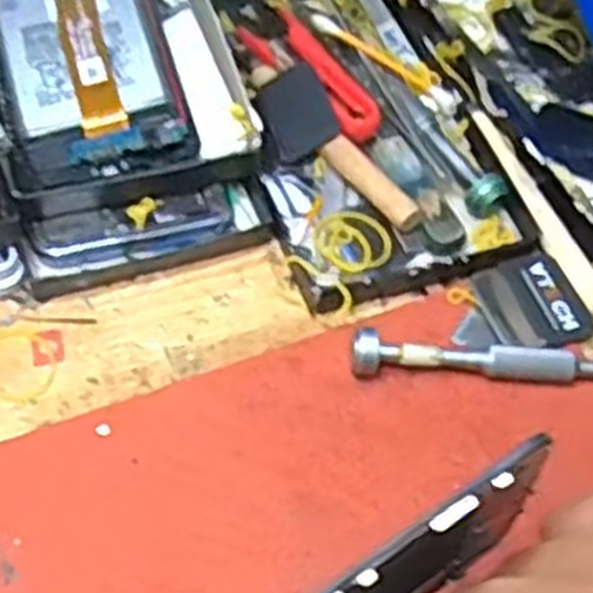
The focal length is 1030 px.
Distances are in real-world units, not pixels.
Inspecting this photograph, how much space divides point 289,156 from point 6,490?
0.595 ft

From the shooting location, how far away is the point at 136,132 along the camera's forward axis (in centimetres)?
39.3

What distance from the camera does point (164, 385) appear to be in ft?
1.228

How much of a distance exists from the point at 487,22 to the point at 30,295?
25.3cm

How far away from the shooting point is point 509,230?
0.422m

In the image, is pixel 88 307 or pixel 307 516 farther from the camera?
pixel 88 307

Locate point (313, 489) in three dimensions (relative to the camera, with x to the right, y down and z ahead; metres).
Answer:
(0.006, 0.066, 0.350)

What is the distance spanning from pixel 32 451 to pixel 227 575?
0.265 feet

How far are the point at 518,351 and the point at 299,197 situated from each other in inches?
4.34

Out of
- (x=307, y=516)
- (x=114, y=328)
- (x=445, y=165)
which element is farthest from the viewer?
(x=445, y=165)

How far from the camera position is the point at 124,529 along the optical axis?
0.334 meters

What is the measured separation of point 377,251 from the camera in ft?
1.339

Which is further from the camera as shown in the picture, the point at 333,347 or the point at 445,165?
the point at 445,165

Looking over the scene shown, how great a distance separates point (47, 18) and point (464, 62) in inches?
7.07

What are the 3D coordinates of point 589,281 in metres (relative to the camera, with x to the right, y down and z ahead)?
(0.114, -0.006, 0.412)

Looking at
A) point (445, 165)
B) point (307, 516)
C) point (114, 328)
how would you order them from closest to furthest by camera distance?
1. point (307, 516)
2. point (114, 328)
3. point (445, 165)

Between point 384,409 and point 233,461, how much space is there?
5.9cm

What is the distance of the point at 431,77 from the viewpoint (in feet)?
1.481

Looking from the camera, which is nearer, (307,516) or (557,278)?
(307,516)

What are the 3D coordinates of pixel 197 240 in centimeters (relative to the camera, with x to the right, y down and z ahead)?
(-3.9, -2.2, 41.0)

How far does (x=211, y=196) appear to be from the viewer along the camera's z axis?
0.416 metres

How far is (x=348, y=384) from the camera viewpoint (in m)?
0.376

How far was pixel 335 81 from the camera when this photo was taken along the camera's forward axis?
1.443ft
